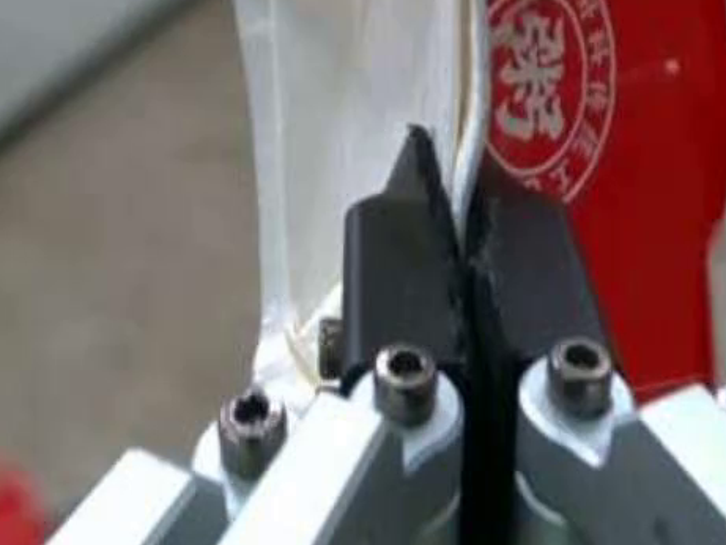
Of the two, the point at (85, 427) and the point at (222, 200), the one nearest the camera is the point at (85, 427).
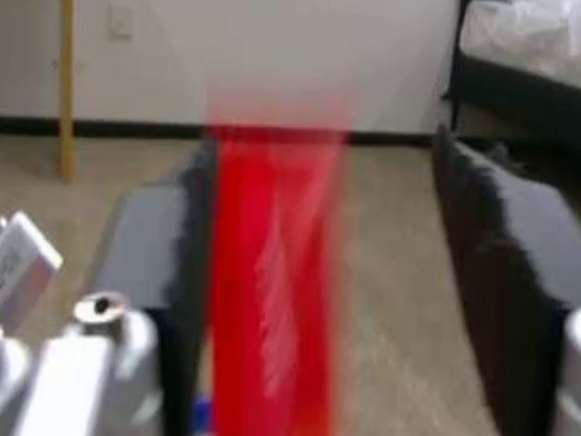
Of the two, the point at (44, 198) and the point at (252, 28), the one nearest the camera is the point at (44, 198).
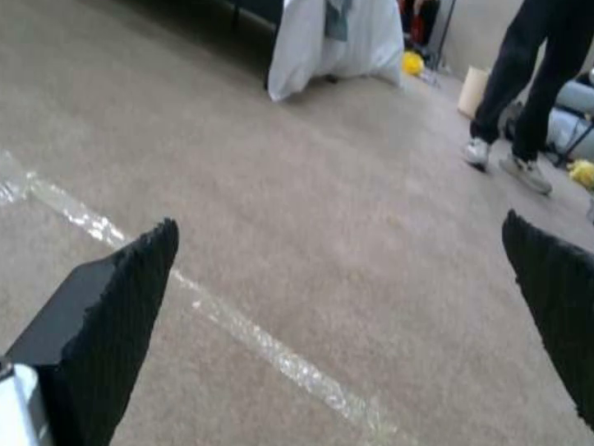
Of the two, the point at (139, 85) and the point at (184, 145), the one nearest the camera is the point at (184, 145).
